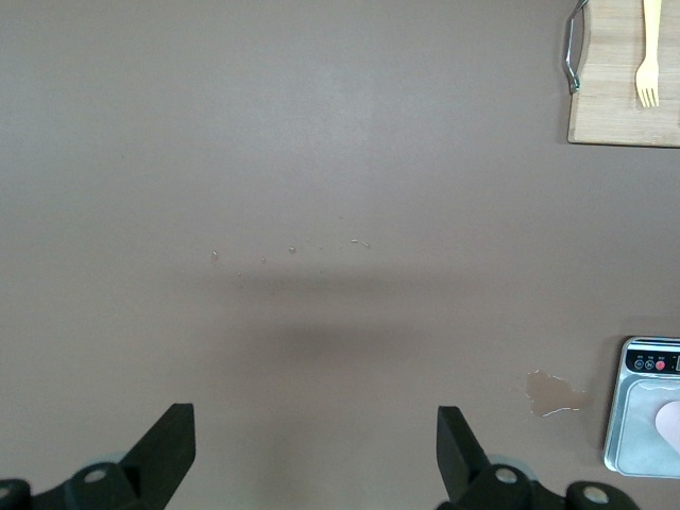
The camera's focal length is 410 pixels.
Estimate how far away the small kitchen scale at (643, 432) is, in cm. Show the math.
True span ≈ 19.8 cm
Edges: (642, 337), (642, 476)
Span in the image = 476 - 337 = 139 px
Depth = focal length × true span / span in the image = 410 × 19.8 / 139 = 58.4 cm
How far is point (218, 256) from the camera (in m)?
0.55
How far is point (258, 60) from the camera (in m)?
0.50
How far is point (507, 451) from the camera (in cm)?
60.0
